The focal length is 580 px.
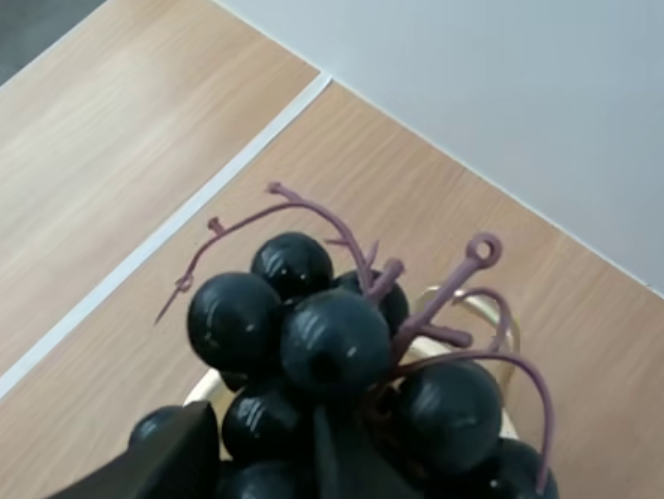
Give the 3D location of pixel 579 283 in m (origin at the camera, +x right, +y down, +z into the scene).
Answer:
(0.147, 0.021, 0.343)

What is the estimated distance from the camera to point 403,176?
39.3 cm

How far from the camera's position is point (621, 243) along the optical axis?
12.76 inches

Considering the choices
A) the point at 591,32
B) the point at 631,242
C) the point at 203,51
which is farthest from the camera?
the point at 203,51

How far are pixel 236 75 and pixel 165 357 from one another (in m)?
0.224

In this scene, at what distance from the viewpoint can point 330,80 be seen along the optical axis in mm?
438

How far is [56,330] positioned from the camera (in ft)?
1.254

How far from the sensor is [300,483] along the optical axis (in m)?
0.103

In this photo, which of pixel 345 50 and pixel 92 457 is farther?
pixel 345 50

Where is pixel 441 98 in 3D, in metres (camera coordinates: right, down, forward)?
(0.066, -0.091, 0.352)

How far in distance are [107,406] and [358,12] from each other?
0.284 m

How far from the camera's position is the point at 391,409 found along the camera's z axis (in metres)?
0.117

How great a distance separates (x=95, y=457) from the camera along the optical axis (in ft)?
1.120

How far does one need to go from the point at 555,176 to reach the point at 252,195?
196mm

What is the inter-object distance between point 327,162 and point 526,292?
0.159 meters

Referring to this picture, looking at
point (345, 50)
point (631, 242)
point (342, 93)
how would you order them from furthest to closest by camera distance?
point (342, 93) → point (345, 50) → point (631, 242)

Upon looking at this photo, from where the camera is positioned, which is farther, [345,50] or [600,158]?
[345,50]

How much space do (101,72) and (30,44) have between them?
1.447m

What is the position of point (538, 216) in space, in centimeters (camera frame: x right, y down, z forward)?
(13.0, -2.1, 36.5)

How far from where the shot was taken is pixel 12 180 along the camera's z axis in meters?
0.444

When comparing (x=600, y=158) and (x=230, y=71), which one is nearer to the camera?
(x=600, y=158)

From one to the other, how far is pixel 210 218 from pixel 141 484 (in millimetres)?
334

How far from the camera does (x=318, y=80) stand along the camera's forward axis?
439mm
